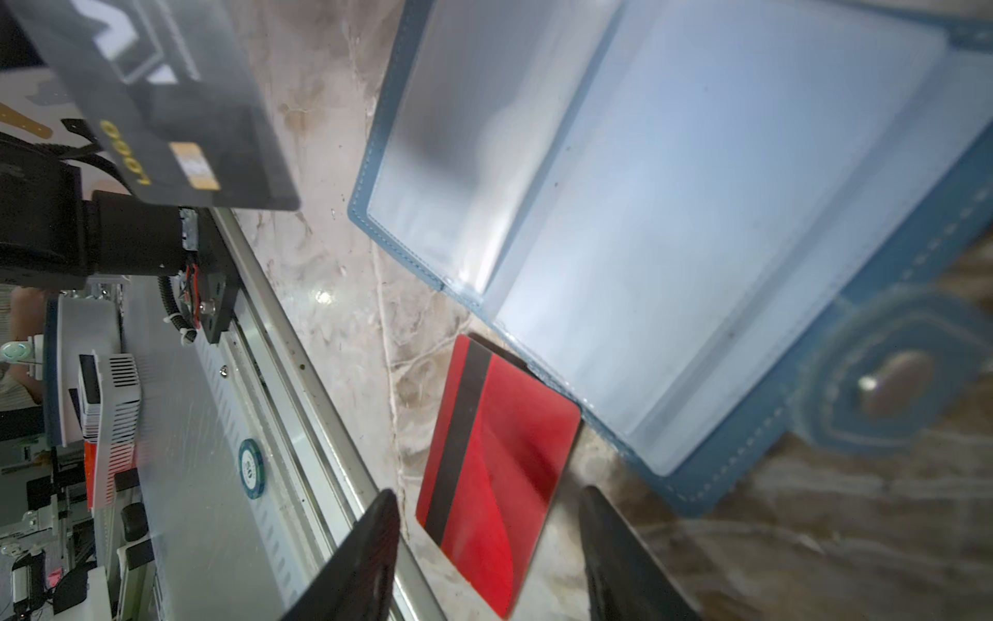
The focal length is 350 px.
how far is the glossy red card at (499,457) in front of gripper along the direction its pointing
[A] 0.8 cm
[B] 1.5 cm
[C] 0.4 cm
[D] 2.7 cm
D
